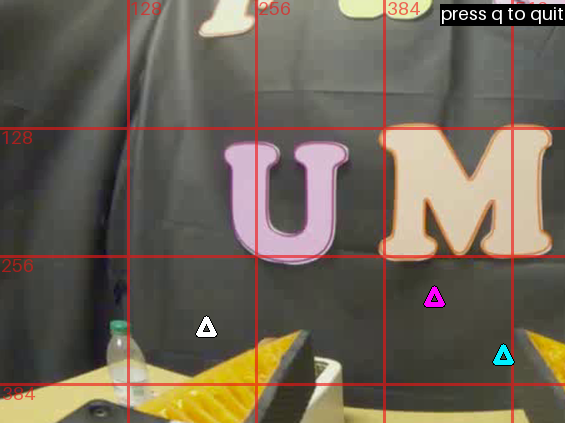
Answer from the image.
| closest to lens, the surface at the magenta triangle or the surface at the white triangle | surface at the magenta triangle |
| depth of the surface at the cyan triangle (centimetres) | 67.4 |
